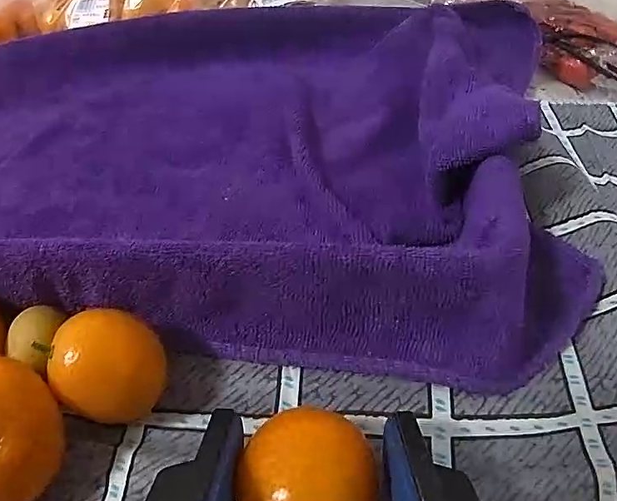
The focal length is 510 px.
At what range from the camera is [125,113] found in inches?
10.05

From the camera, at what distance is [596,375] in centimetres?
13.2

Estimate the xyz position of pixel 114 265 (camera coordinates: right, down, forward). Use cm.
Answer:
(-5.2, 0.3, 13.2)

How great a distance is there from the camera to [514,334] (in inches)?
4.96

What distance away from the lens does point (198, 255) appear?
129mm

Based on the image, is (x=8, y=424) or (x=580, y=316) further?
(x=580, y=316)

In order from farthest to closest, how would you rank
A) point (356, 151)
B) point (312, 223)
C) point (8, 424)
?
point (356, 151) > point (312, 223) > point (8, 424)

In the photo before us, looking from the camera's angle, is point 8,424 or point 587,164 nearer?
point 8,424

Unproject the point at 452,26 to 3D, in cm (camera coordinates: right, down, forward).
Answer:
(7.5, -11.9, 24.5)

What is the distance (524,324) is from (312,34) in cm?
20.9

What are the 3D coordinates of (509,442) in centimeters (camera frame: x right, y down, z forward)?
(5.3, 5.0, 12.2)

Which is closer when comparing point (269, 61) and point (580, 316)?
point (580, 316)

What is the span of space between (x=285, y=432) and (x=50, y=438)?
0.196 ft

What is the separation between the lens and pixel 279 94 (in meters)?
0.25

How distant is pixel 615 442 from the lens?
0.373 feet

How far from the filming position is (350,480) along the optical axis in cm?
9.8

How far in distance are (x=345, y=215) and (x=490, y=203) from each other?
0.05 metres

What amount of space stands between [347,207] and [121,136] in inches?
4.99

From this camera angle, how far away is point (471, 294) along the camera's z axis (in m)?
0.12

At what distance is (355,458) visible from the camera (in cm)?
10.2

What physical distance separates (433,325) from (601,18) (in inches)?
12.12

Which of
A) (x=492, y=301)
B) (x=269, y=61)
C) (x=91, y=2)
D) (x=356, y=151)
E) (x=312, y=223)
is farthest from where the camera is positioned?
(x=91, y=2)

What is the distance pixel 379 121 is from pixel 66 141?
156 mm
